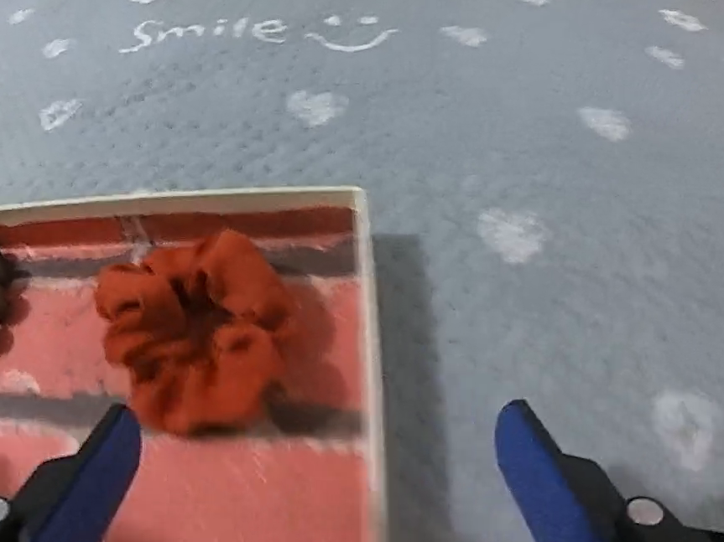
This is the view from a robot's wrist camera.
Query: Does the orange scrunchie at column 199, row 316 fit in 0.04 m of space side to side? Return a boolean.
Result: False
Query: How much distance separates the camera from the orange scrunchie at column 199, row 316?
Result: 0.218 m or so.
